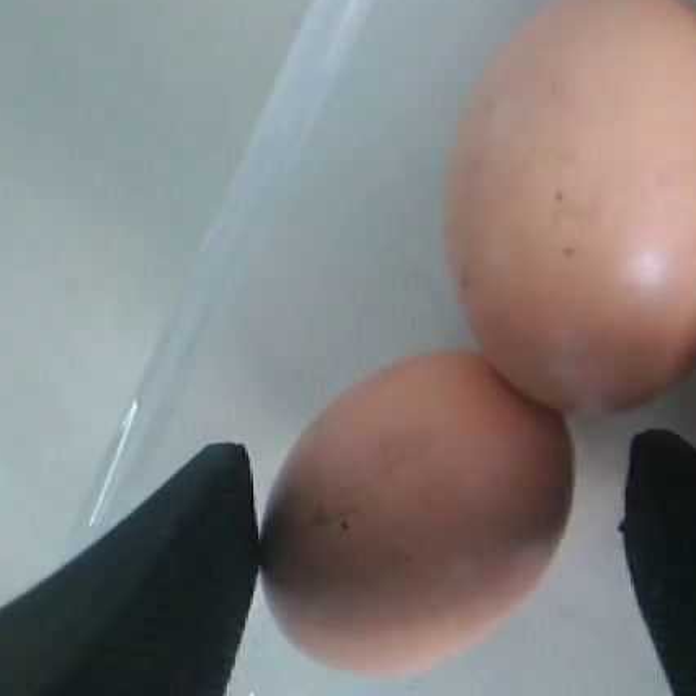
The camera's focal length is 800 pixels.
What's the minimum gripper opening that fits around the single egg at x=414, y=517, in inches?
1.5 inches.

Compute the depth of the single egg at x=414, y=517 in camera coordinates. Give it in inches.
4.0 inches.

